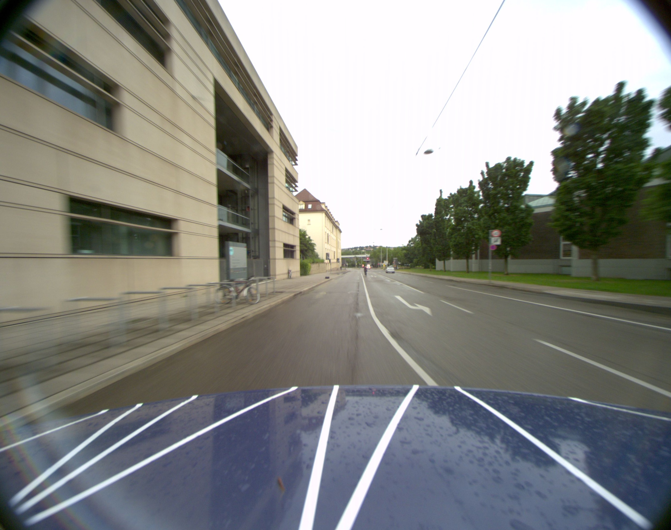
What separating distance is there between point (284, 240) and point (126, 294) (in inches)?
700

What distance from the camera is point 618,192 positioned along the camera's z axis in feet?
51.3

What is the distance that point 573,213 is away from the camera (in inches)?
695

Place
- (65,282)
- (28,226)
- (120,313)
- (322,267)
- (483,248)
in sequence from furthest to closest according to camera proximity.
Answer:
(322,267) → (483,248) → (120,313) → (65,282) → (28,226)

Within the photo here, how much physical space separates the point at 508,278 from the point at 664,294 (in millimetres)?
11678

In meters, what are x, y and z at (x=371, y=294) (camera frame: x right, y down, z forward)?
(1.92, 1.51, 13.13)

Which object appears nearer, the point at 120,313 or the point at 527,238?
the point at 120,313

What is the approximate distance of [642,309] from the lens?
9.02m

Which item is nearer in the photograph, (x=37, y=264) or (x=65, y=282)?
(x=37, y=264)

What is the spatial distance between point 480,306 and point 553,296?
702 cm

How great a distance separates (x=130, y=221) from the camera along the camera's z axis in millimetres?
8985

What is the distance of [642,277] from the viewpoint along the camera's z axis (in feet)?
66.5

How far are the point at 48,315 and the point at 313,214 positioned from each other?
61.8 metres

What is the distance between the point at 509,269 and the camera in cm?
3342

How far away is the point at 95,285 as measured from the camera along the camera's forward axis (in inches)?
292

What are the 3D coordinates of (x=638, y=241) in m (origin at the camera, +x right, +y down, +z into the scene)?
(26.05, -2.26, 20.37)

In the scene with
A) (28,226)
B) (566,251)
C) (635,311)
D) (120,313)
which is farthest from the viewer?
(566,251)

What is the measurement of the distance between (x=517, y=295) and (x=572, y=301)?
228 centimetres

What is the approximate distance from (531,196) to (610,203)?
24.7 metres

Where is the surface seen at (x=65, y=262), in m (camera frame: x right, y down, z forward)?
(-7.81, -0.14, 6.78)

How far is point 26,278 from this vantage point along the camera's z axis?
19.3 ft

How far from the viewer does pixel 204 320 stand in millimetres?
6957

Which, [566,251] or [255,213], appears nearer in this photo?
[255,213]
